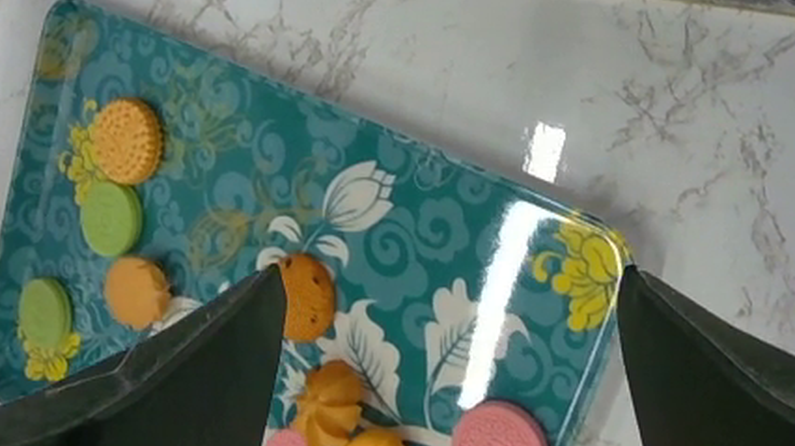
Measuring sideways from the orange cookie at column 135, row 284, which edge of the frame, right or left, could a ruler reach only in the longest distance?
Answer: right
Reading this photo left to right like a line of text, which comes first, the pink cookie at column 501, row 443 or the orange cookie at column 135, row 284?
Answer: the orange cookie
